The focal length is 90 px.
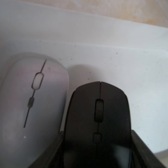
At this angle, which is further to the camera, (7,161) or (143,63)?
(143,63)

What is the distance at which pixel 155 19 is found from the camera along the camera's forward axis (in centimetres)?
15.0

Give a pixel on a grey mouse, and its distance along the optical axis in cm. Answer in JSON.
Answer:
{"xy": [29, 101], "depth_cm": 8.8}

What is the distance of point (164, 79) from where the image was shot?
0.471ft

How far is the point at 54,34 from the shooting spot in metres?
0.12

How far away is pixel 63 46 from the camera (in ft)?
0.39

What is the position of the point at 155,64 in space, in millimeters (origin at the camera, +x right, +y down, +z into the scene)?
(118, -30, 142)

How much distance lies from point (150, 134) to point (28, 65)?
181mm

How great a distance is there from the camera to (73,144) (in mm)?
70

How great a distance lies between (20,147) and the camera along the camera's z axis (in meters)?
0.09

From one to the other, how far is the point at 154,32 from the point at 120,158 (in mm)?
138

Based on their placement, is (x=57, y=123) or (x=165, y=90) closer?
(x=57, y=123)

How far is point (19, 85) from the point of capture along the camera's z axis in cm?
8.8

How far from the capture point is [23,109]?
0.09 m

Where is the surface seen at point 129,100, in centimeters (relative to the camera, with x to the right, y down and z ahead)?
(6.8, 2.3, 13.1)

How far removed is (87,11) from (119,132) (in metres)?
0.14

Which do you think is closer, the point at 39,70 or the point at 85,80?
the point at 39,70

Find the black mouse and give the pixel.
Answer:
[97,104]

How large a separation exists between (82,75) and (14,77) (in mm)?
66
